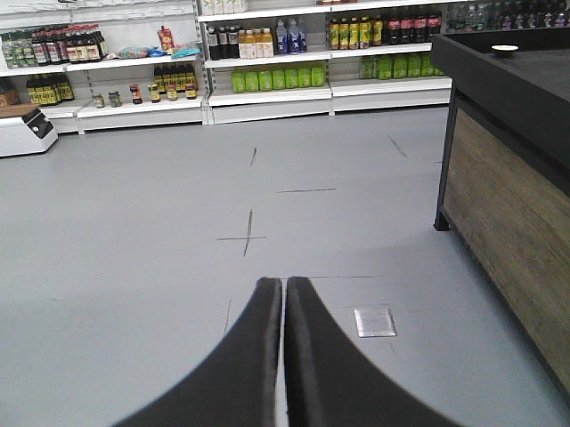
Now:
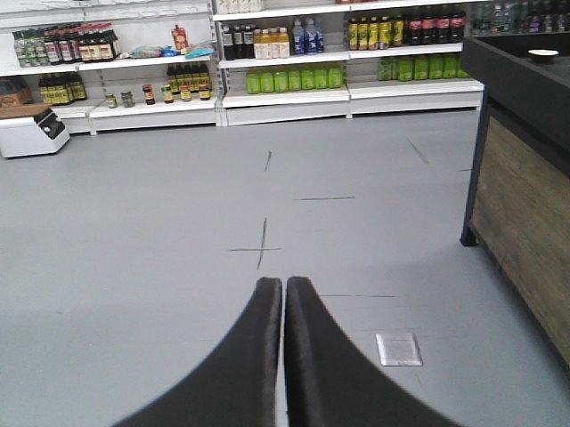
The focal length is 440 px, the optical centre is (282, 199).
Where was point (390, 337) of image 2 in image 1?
[367, 312]
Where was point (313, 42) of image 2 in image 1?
[295, 42]
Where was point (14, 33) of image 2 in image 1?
[2, 35]
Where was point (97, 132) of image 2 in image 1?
[85, 132]
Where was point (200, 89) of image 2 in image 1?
[187, 88]
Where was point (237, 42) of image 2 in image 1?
[222, 42]
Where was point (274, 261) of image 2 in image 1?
[260, 249]
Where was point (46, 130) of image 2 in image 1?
[35, 130]
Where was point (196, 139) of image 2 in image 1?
[183, 137]
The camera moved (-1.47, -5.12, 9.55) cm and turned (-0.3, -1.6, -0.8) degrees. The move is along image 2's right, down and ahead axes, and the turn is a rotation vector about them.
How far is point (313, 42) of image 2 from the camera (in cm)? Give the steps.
Same point in image 1: (295, 42)
Lens distortion: small
Without the rotation = (295, 42) rotated by (0.3, 1.6, 0.8) degrees = (310, 39)
Disparity in x = 310 - 313 = -3 px, too small to triangulate
Depth by eye ~ 306.5 cm
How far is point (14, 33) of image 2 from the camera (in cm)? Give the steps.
Same point in image 1: (2, 35)
Lens distortion: small
Without the rotation = (2, 35) rotated by (0.3, 1.6, 0.8) degrees = (21, 31)
Disparity in x = 21 - 14 = 7 px, too small to triangulate
Depth by eye ~ 319.7 cm
